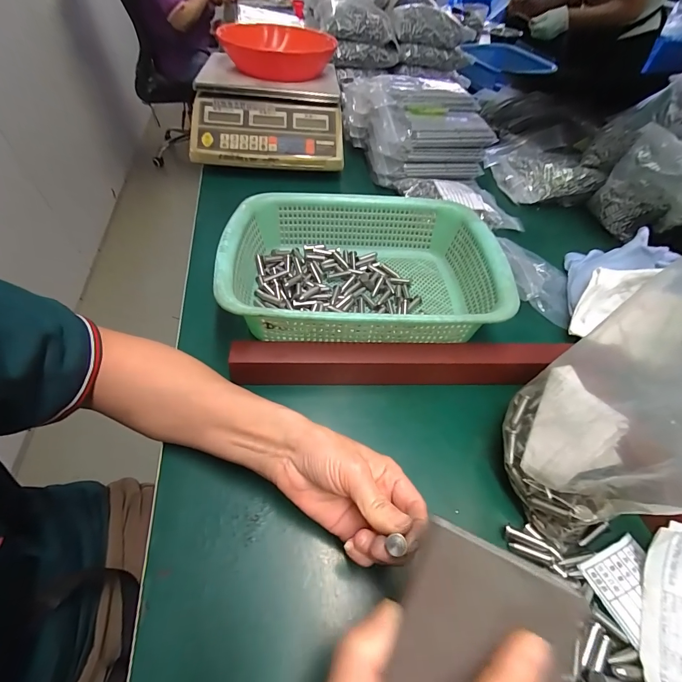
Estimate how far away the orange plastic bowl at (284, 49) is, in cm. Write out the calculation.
Opposite edges: (215, 36), (335, 50)
Real size ≈ 23.0 cm
Apparent size = √((335 - 215)² + (50 - 36)²) = 121 px
Focal length ≈ 350 px
Depth = focal length · real size / apparent size = 350 · 23.0 / 121 = 66.5 cm
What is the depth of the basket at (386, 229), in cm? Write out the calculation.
Opposite edges: (214, 266), (510, 266)
Real size ≈ 34.8 cm
Apparent size = 510 - 214 = 296 px
Depth = focal length · real size / apparent size = 350 · 34.8 / 296 = 41.1 cm
